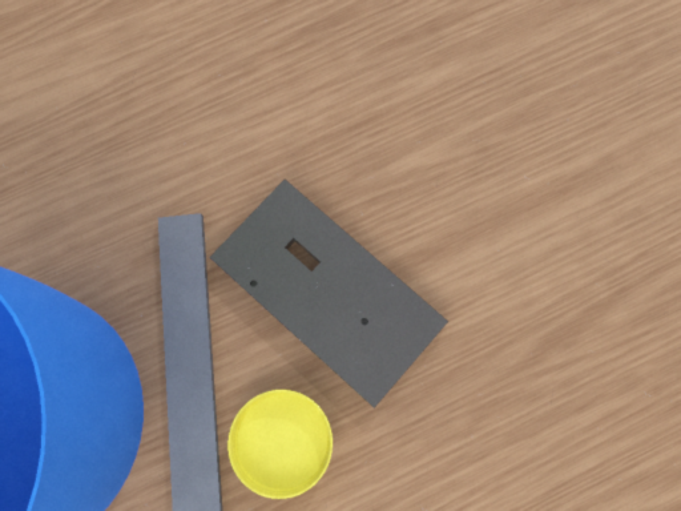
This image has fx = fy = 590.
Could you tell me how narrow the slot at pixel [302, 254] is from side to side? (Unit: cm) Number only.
1
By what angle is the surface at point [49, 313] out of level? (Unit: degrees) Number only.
89
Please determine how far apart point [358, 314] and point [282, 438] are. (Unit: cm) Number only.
11
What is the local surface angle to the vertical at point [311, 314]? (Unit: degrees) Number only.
90
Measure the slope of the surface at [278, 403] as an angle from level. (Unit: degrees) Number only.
0
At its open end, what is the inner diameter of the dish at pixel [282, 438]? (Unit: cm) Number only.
7
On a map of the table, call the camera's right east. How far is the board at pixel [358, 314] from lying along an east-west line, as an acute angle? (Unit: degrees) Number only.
42
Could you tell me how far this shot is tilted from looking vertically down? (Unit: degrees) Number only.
11
